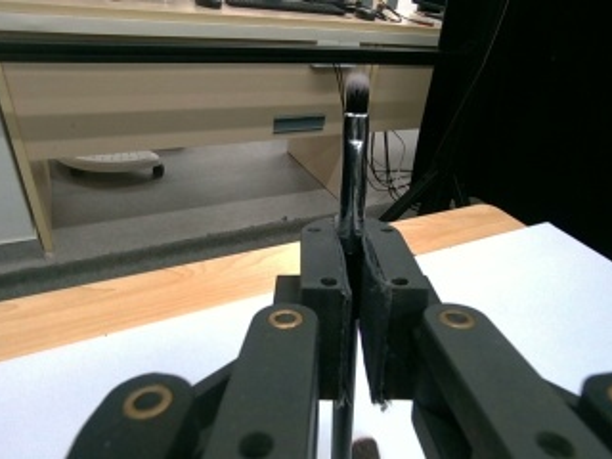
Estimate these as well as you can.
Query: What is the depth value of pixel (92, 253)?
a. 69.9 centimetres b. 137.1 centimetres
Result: b.
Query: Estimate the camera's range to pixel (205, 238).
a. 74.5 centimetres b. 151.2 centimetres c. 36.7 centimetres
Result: b.
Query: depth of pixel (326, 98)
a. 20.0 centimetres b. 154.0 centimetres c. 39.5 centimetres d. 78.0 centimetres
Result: b.
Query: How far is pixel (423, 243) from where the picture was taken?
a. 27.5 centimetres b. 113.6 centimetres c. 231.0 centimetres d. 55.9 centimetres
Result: d.
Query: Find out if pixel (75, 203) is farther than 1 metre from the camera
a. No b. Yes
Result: b.
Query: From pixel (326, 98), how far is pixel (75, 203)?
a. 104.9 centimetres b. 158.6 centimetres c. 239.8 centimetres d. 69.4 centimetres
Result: a.
